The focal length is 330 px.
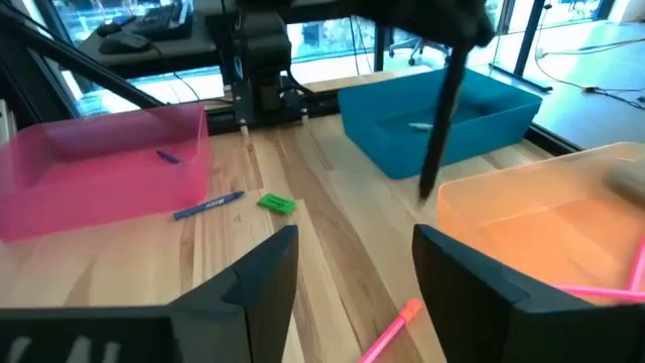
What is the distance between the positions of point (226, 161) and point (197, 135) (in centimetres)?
8.6

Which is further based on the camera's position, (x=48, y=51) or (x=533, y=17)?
(x=533, y=17)

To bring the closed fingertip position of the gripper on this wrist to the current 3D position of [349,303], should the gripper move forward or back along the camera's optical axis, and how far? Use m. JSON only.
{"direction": "forward", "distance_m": 0.186}

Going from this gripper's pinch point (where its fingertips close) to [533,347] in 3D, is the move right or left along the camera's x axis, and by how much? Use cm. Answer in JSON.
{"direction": "right", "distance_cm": 2.3}

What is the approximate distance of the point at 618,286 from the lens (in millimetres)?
293

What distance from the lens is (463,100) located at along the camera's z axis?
61.3 centimetres

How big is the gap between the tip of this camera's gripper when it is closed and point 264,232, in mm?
278

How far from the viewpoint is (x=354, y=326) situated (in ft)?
0.907

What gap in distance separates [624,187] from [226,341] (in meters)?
0.488

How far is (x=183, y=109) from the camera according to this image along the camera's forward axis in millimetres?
515

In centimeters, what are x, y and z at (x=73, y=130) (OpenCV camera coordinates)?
(-38.9, -7.9, 49.2)

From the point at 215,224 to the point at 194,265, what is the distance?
0.062 metres

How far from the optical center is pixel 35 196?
0.355 metres

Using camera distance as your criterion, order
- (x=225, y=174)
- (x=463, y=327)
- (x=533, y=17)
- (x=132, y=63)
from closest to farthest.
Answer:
(x=463, y=327), (x=225, y=174), (x=132, y=63), (x=533, y=17)

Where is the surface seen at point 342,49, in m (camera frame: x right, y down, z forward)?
(0.144, -1.372, 3.384)

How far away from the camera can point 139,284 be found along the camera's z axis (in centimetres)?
32.1

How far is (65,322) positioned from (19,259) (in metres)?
0.451

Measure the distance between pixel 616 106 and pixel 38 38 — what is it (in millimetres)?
3411

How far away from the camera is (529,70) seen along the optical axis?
328.3 cm

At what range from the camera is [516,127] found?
47.3 cm

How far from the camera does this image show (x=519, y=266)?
0.317m

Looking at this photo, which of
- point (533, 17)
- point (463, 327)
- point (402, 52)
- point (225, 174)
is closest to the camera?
point (463, 327)

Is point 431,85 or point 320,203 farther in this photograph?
point 431,85

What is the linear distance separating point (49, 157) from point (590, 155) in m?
0.730

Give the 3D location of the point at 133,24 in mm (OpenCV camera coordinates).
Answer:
(-570, -460, 945)

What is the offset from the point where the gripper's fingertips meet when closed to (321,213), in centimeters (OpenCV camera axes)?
(-1.8, 1.9, 28.5)

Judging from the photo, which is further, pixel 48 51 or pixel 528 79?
pixel 528 79
